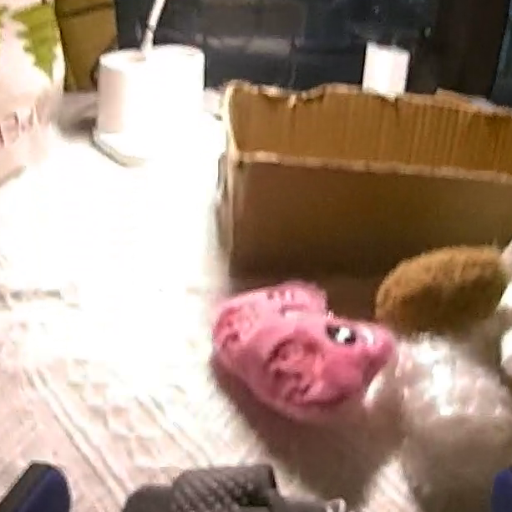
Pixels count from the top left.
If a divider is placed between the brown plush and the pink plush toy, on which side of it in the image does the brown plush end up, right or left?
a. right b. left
a.
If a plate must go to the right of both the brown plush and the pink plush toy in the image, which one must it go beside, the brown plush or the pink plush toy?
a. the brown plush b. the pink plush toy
a.
